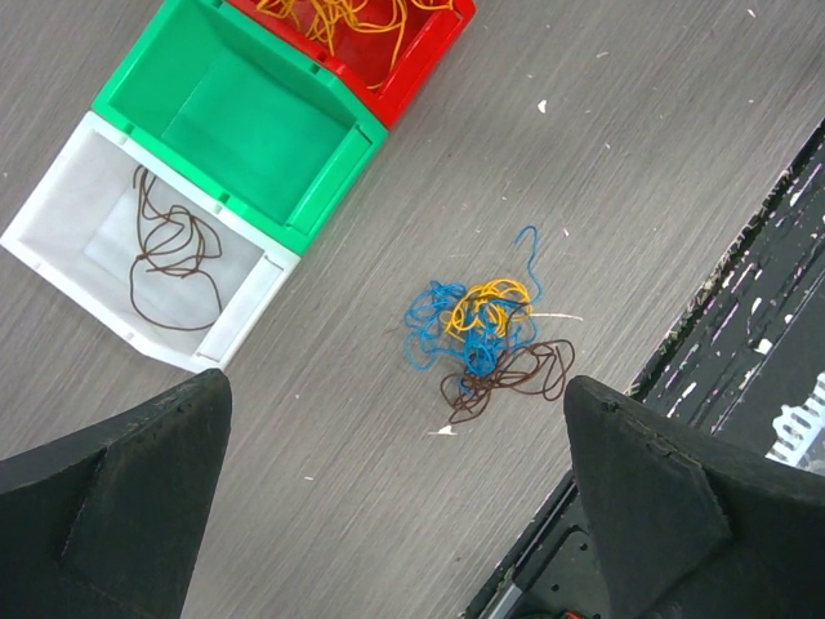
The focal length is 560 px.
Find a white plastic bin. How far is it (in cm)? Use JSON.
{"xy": [68, 235], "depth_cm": 45.4}
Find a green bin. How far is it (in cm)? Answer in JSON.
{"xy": [217, 96], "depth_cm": 47.8}
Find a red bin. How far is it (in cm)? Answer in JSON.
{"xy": [383, 87], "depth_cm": 42.2}
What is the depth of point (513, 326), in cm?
45.3
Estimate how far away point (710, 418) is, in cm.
44.8
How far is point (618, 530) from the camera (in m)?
0.112
